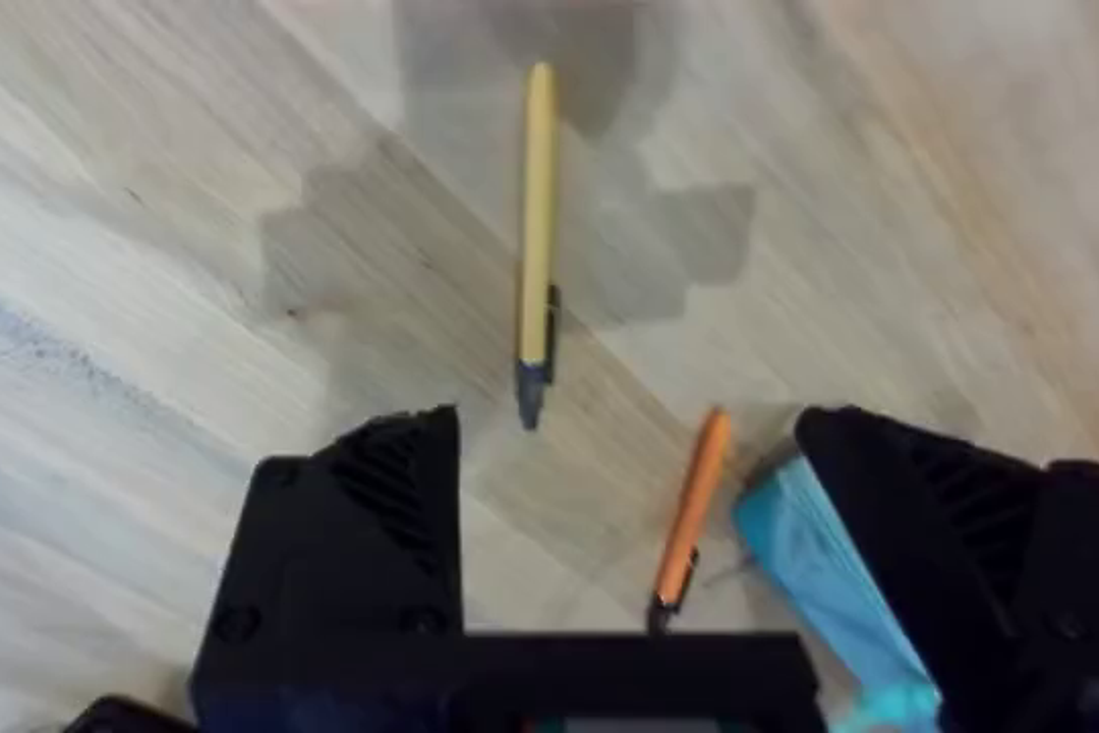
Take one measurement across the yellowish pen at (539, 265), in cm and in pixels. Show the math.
Actual size ≈ 14.5 cm
Endpoints: (534, 428), (547, 64)
Size in pixels = sqrt((547 - 534)^2 + (428 - 64)^2) = 364 px
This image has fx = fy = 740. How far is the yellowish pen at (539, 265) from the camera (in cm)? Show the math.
Depth = focal length * actual size / size in pixels = 740 * 14.5 / 364 = 29.5 cm
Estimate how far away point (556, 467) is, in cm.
34.1
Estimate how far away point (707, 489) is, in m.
0.35
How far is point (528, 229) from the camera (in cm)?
27.9
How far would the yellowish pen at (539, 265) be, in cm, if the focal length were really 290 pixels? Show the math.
Depth = focal length * actual size / size in pixels = 290 * 14.5 / 364 = 11.6 cm
